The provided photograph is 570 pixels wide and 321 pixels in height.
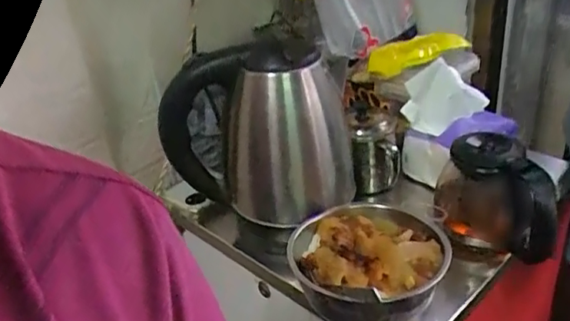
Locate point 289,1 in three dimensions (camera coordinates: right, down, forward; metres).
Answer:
(0.007, -0.249, 0.834)

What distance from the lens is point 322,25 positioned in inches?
33.86

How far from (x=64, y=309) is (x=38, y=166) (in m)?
0.07

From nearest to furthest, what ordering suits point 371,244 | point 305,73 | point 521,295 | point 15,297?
point 15,297 → point 371,244 → point 305,73 → point 521,295

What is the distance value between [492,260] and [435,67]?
28.4cm

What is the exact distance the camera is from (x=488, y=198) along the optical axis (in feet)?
2.04

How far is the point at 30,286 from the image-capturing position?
190 mm

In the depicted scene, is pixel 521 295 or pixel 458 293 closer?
pixel 458 293

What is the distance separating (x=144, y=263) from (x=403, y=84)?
22.94 inches

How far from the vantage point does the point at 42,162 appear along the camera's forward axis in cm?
23.4

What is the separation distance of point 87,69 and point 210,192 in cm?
23.6

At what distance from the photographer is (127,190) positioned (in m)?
0.24

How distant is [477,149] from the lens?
0.60 metres

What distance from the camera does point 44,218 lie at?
8.35 inches

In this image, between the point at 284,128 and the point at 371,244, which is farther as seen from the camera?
the point at 284,128

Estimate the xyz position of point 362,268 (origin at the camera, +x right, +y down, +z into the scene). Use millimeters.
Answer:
(75, 105, 518)

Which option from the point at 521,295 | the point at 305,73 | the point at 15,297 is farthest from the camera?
the point at 521,295

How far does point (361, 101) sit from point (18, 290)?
688mm

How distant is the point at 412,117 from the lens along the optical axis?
2.611ft

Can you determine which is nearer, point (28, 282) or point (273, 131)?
point (28, 282)

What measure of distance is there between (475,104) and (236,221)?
357 millimetres

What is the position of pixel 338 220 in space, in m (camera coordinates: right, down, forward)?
(0.060, 0.068, 0.596)

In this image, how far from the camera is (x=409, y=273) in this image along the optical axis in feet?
1.70
